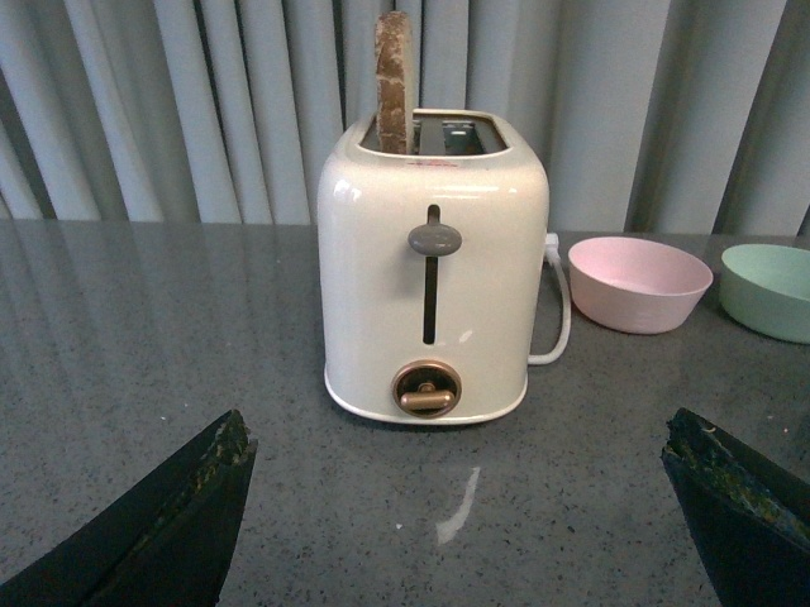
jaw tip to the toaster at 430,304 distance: 0.16 m
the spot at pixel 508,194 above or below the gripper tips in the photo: above
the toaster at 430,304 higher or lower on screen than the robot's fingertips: higher
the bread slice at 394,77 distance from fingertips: 0.25 m
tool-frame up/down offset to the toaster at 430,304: down by 0.06 m
